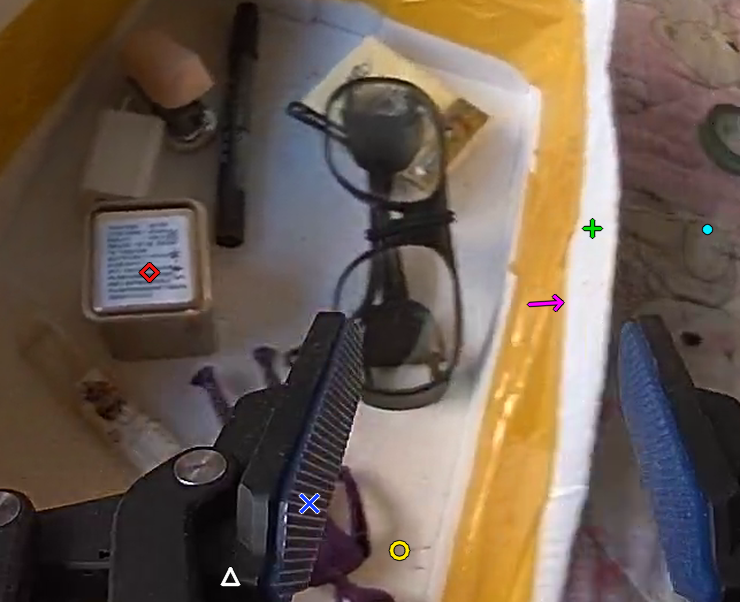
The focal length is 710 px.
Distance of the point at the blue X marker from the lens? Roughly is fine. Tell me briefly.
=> I'd estimate 9 cm.
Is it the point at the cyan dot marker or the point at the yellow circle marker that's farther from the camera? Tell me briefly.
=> The point at the cyan dot marker.
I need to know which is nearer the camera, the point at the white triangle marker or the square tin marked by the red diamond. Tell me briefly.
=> It looks like the point at the white triangle marker is nearer.
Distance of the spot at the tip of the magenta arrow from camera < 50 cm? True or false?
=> True
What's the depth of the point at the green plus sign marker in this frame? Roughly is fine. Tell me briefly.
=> The camera is 22 cm from the point at the green plus sign marker.
